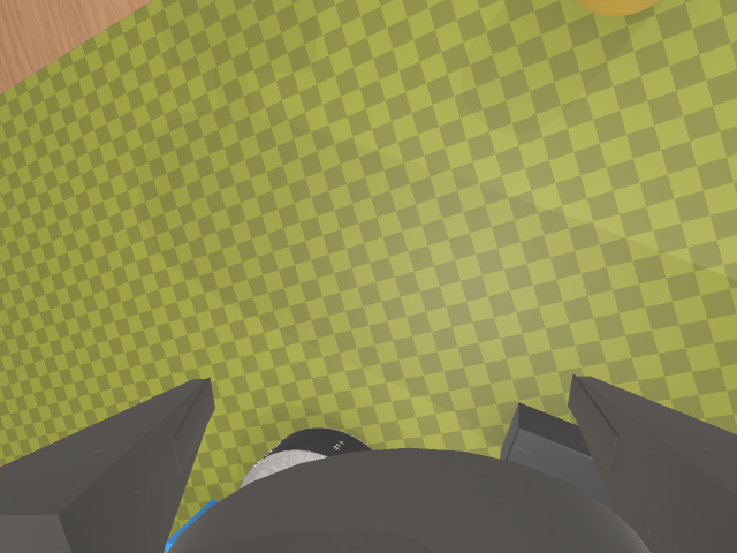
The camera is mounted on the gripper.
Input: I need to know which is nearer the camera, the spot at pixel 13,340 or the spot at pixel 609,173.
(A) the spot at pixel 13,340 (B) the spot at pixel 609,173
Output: (B)
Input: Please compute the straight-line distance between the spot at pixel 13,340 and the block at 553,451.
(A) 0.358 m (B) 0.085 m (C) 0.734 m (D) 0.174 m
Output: (A)
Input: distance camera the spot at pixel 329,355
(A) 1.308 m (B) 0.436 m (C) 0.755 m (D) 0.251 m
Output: (D)
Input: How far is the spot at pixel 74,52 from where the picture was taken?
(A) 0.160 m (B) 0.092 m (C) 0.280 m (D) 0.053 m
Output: (C)
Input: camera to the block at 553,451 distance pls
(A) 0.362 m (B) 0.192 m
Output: (B)
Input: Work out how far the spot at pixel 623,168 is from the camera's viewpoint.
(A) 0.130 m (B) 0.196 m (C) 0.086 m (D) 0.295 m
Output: (B)
